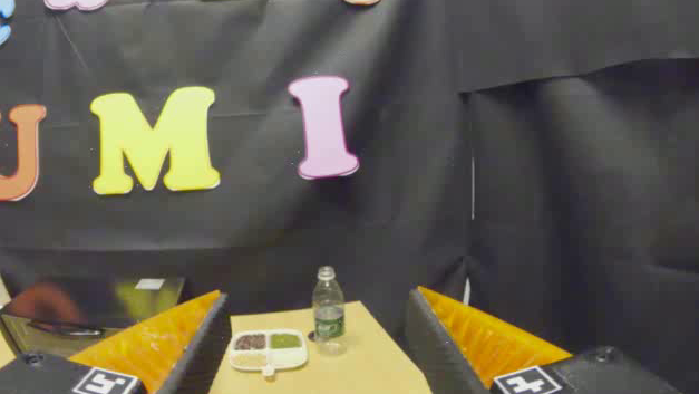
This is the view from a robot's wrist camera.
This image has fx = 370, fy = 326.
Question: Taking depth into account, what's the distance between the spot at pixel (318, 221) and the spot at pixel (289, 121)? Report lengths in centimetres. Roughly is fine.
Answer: They're about 34 centimetres apart.

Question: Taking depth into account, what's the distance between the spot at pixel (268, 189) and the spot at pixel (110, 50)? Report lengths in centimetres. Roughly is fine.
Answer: They're about 63 centimetres apart.

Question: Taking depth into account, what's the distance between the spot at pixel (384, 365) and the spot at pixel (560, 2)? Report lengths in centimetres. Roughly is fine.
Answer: They're about 102 centimetres apart.

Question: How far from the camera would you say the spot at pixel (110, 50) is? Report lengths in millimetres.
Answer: Its depth is about 738 millimetres.

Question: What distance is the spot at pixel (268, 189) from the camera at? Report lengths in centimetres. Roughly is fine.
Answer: Estimated at 97 centimetres.

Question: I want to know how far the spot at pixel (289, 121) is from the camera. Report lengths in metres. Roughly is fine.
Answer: Roughly 0.97 metres.

